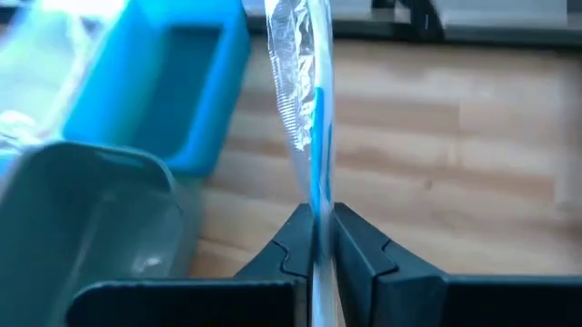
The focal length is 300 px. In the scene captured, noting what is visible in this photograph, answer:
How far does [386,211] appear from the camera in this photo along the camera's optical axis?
0.814 feet

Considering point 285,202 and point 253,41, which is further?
point 253,41

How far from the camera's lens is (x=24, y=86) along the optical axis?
0.326 m

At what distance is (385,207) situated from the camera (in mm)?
249

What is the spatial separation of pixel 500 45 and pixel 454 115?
0.084 meters

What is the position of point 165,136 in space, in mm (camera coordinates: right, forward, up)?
(-140, 312, 28)

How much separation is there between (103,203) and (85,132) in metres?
0.071

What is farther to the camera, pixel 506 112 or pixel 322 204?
pixel 506 112

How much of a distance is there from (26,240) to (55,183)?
1.94 inches

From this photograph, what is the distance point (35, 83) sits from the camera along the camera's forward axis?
0.336 metres

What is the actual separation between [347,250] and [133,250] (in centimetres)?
26.0

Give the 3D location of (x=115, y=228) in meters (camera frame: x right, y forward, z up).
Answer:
(-0.174, 0.279, -0.063)

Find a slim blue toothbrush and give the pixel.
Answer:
(316,134)

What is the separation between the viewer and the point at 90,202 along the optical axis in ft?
0.929

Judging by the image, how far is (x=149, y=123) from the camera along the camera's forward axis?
12.65 inches

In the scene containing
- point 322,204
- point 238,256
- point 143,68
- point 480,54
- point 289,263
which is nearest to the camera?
point 289,263

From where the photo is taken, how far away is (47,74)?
345mm

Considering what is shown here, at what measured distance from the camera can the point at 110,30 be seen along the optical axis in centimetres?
28.6
